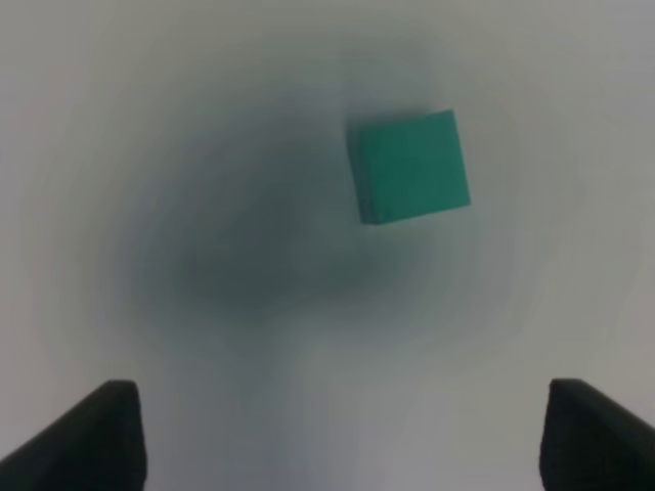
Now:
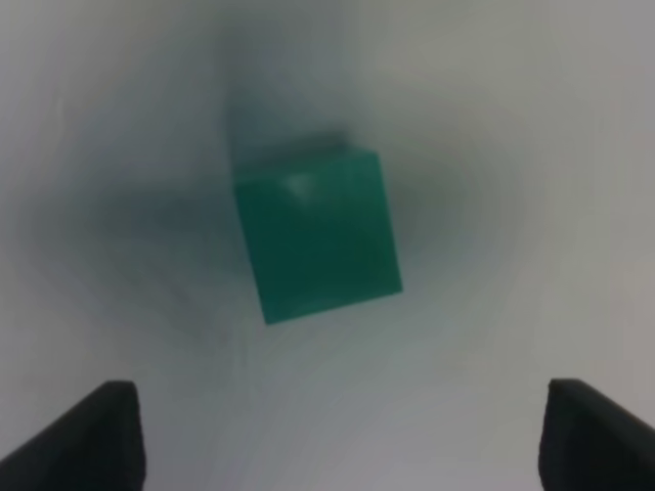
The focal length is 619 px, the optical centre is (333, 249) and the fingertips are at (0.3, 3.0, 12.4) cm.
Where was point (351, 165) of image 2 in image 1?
[436, 117]
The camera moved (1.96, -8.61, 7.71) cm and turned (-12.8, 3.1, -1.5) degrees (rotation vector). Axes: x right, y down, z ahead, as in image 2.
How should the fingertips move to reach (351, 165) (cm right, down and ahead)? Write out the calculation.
Match in image 1: (436, 117)
Lens distortion: small
Corrected for the turn = (436, 117) rotated by (12.8, -3.1, 1.5) degrees = (414, -33)
Parallax in y = -33 - 165 = -198 px
Pixels from centre = -33 - 249 = -282 px
Depth = (focal length * move down - pixels from centre * move ahead) / parallax = (619 * (-8.61) - (-282) * 7.71) / (-198) = (-5329.59 - (-2174.22)) / (-198) = -3155.37 / (-198) = 15.9 cm
Right of the camera = (x - centre x) * depth / focal length = (351 - 333) * 15.9 / 619 = 0.5 cm
Down from the camera = (y - centre y) * depth / focal length = (165 - 249) * 15.9 / 619 = -2.2 cm
Offset = (right, down, depth) - fingertips = (0.5, -2.2, 15.9) - (0.3, 3.0, 12.4) = (0.2, -5.2, 3.5) cm
Would the fingertips close on that exact spot? no
